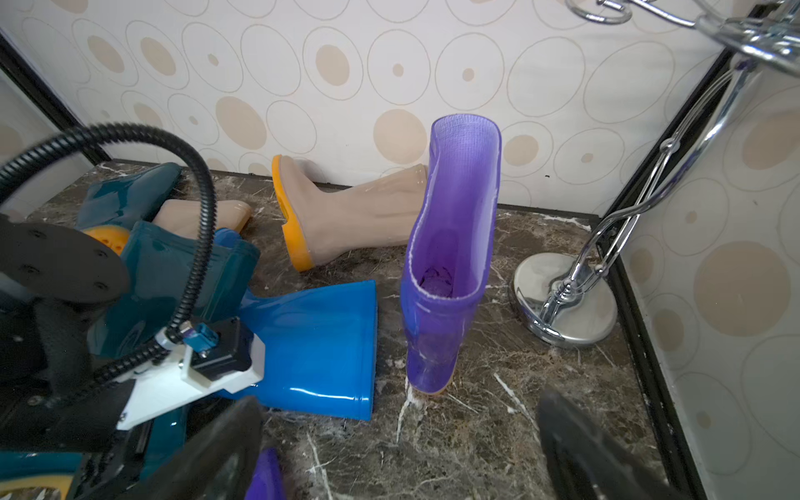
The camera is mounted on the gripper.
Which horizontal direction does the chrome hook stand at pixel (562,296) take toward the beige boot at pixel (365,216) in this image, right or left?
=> left
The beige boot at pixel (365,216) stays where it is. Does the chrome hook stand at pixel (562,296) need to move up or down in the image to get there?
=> up
